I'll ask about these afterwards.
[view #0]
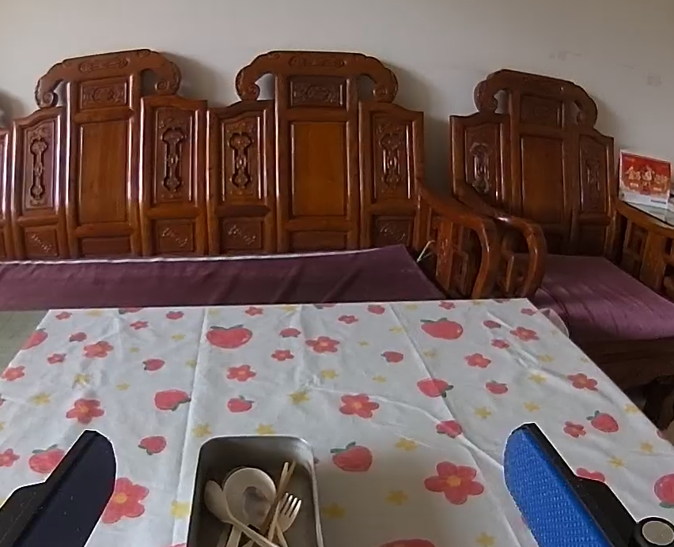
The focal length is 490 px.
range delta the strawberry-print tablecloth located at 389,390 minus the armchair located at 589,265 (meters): -0.83
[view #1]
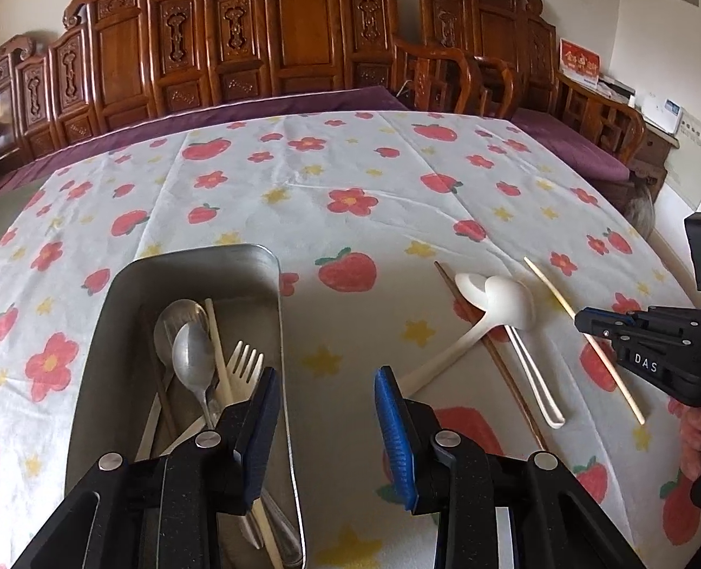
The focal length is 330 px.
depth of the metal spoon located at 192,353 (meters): 0.18
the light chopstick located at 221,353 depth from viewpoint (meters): 0.20
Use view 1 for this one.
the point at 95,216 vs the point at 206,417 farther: point at 95,216
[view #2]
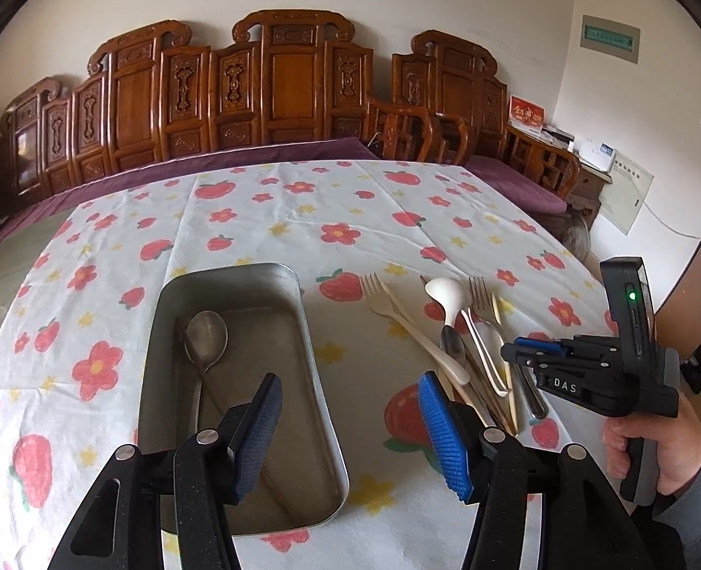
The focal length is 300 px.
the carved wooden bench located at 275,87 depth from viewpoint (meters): 1.01
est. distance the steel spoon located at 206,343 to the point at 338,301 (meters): 0.14
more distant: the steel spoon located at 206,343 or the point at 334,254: point at 334,254
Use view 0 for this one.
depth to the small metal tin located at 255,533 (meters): 0.41
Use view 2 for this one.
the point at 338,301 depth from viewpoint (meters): 0.31
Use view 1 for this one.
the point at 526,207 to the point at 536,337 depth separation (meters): 0.13
